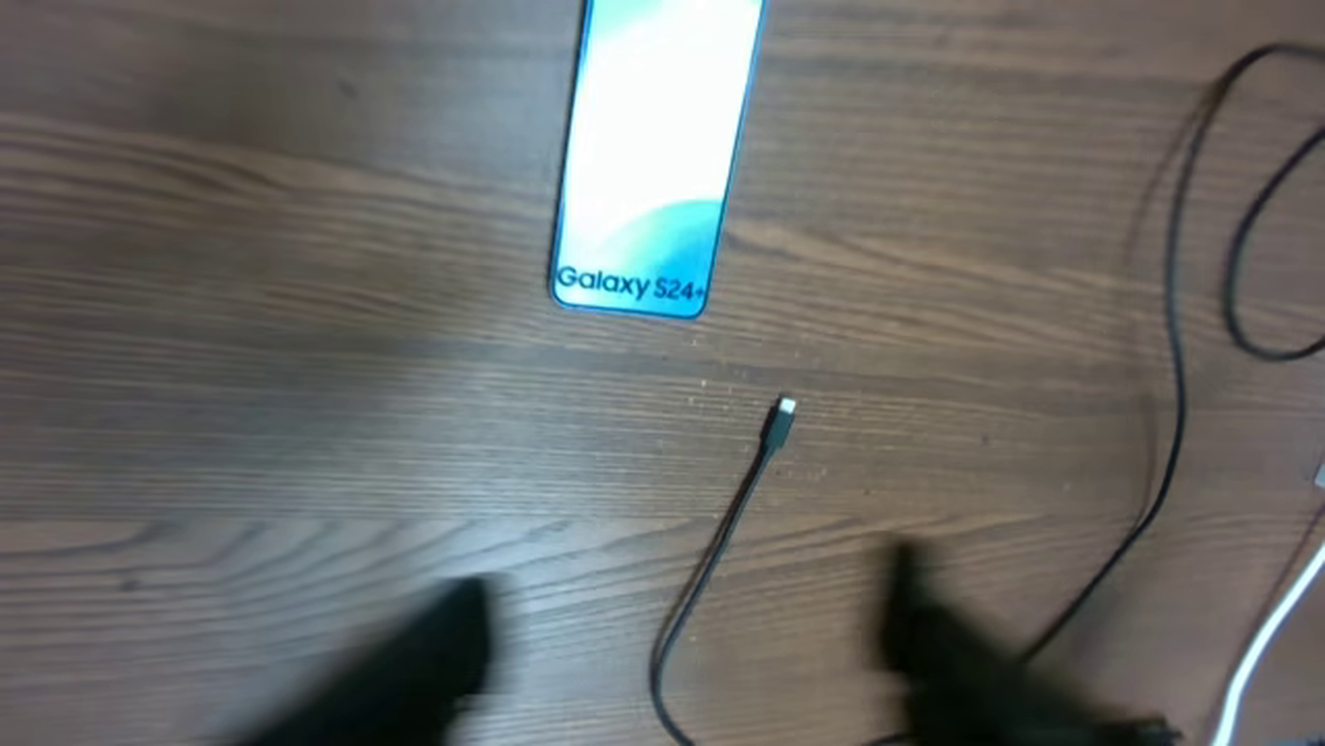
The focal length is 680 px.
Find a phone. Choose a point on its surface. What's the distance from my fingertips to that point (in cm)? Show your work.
Where the fingertips would meet: at (657, 612), depth ≈ 9.5 cm
Phone: at (669, 50), depth ≈ 28.2 cm
Ahead = object depth - fingertip depth = 28.2 - 9.5 = 18.7 cm
Right of the fingertips ≈ 0.3 cm
Down from the fingertips ≈ -17.0 cm
Total distance = √(ahead² + right² + down²) = √(18.7² + 0.3² + (-17.0)²) = 25.3 cm
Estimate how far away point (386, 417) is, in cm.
30.2
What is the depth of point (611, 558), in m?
0.36
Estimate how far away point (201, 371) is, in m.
0.27
